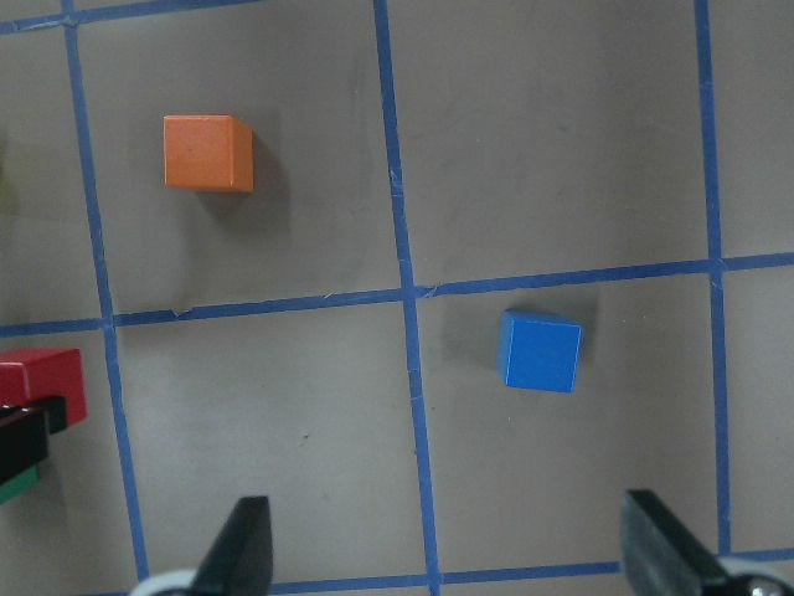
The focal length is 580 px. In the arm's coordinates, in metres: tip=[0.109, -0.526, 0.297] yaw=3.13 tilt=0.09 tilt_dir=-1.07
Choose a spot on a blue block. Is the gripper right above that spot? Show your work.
Blue block: at (539, 344)
Going straight down, the gripper lands at: (433, 358)
Offset right in the picture: about 0.074 m
Offset up in the picture: about 0.016 m
Picture right, in the arm's axes = (cos(yaw), sin(yaw)) = (cos(3.13), sin(3.13)) = (-1.000, 0.012)
Picture up, in the arm's axes = (-sin(yaw), cos(yaw)) = (-0.012, -1.000)
Move = offset right * picture right + offset up * picture up = 0.074 * (-1.000, 0.012) + 0.016 * (-0.012, -1.000) = (-0.074, -0.015) m
New position = tip + move = (0.109, -0.526) + (-0.074, -0.015) = (0.035, -0.541) m
Length of the move = sqrt((-0.074)^2 + (-0.015)^2) = 0.076 m
Lined up (within 0.02 m)? 0.076 >= 0.02, so no
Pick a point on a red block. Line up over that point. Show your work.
Red block: at (34, 375)
Going straight down, the gripper lands at: (433, 358)
Offset right in the picture: about -0.235 m
Offset up in the picture: about 0.013 m, after correcting for the viewing angle (in raw pixels, the point is below the landing spot)
Picture right, in the arm's axes = (cos(yaw), sin(yaw)) = (cos(3.13), sin(3.13)) = (-1.000, 0.012)
Picture up, in the arm's axes = (-sin(yaw), cos(yaw)) = (-0.012, -1.000)
Move = offset right * picture right + offset up * picture up = -0.235 * (-1.000, 0.012) + 0.013 * (-0.012, -1.000) = (0.235, -0.016) m
New position = tip + move = (0.109, -0.526) + (0.235, -0.016) = (0.344, -0.542) m
Length of the move = sqrt(0.235^2 + (-0.016)^2) = 0.236 m
Lined up already (within 0.02 m)? 0.236 >= 0.02, so no
